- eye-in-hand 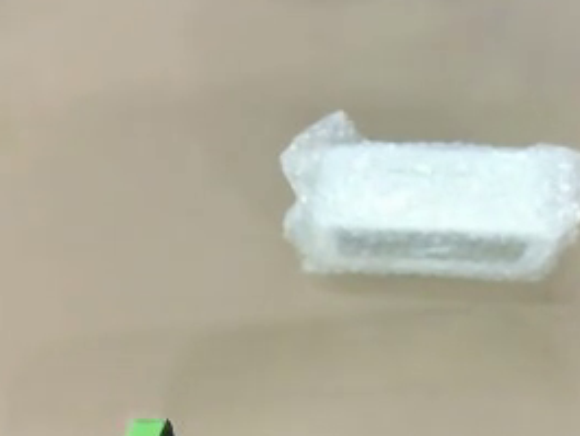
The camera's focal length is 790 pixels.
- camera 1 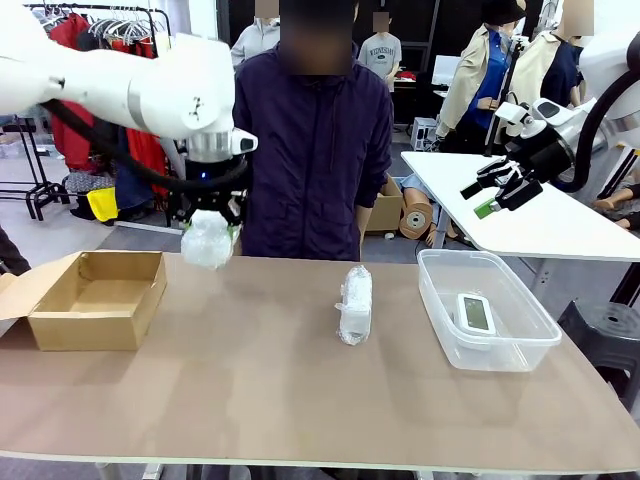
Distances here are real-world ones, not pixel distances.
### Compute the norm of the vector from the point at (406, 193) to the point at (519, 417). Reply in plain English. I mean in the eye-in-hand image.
That's roughly 14.7 cm.

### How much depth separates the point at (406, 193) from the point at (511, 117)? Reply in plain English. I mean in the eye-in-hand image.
by 10.0 cm

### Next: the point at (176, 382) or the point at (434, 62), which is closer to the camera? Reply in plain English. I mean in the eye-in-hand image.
The point at (176, 382) is in front.

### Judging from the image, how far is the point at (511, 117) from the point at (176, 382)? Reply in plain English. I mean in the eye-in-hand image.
Estimated: 28.1 cm.

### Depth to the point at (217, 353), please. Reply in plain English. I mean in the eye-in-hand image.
48.3 cm from the camera.

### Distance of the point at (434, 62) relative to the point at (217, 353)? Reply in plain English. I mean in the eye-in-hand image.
About 25.2 cm, straight-line.

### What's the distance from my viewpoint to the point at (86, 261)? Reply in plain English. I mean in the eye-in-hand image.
52.4 cm, roughly.

